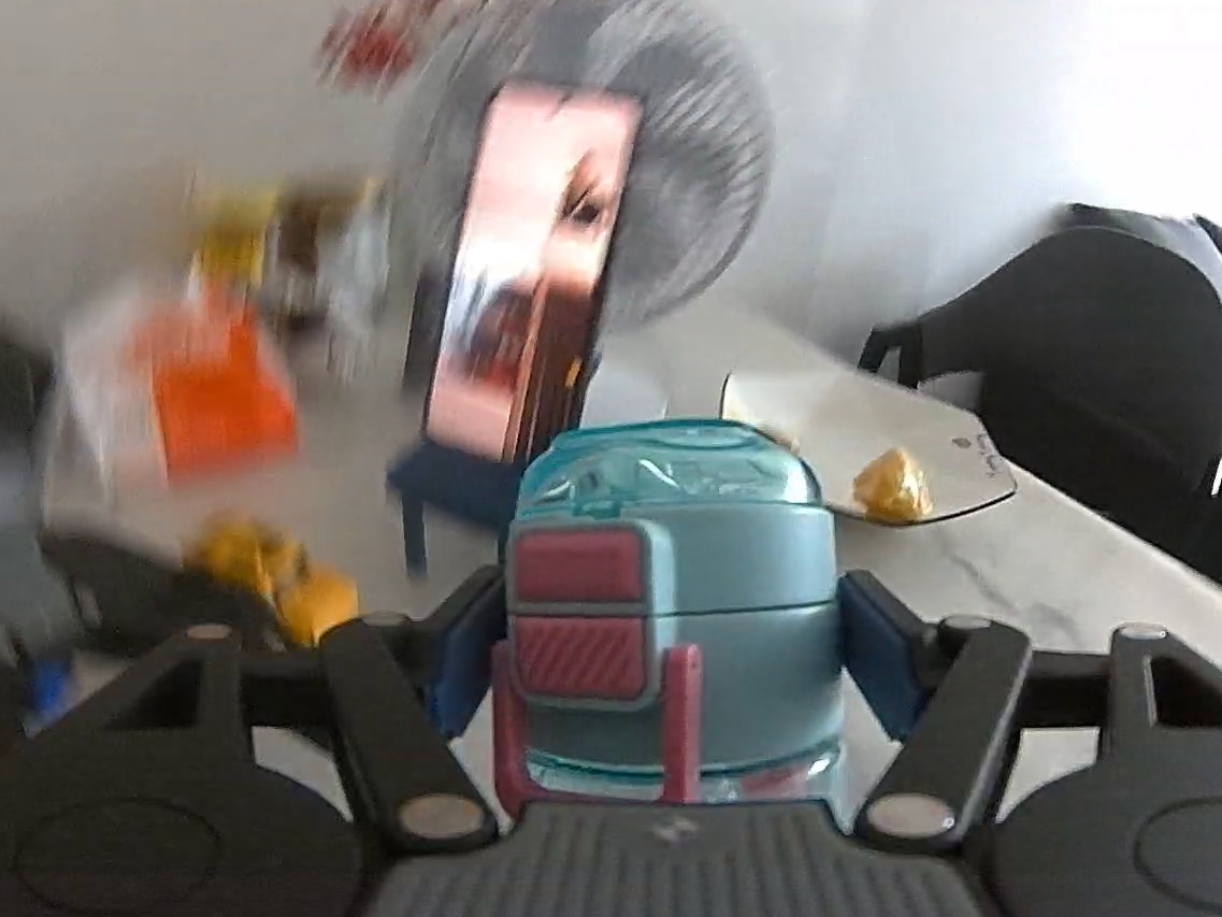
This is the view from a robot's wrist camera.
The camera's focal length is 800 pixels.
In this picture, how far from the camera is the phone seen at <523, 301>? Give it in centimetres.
32.1
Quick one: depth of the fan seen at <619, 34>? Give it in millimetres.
355
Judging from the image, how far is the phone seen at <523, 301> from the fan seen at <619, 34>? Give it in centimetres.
14.4
